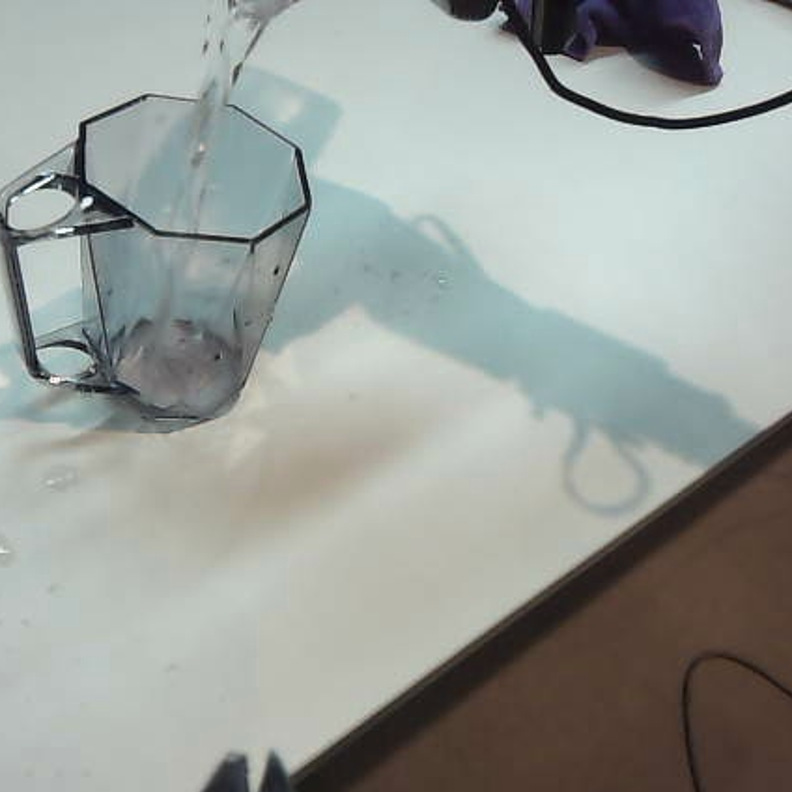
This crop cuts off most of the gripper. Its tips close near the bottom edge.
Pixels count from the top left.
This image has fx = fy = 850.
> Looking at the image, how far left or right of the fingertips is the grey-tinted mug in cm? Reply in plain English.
4.5 centimeters to the left or so.
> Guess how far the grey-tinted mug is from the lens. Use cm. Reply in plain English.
Approximately 28.5 centimeters.
